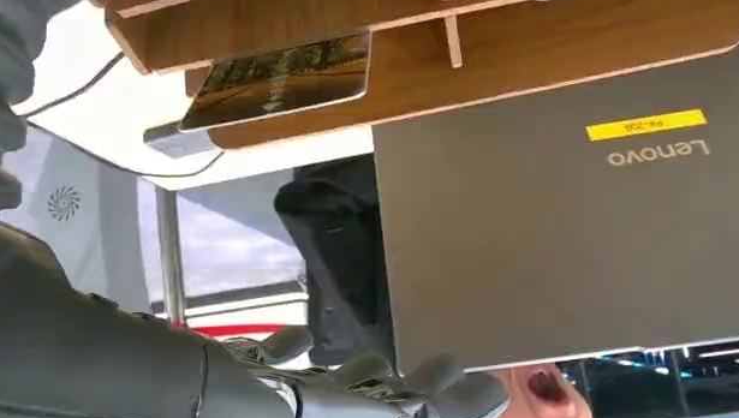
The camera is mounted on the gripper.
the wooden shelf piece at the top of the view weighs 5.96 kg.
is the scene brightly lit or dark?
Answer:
it's brightly lit, with some washed-out white areas.
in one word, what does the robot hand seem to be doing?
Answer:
reaching
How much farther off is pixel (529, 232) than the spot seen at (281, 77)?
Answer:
0.151 m
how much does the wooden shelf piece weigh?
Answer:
5.96 kg
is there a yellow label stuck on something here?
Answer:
yes, there's a small yellow label on the flat grey surface.
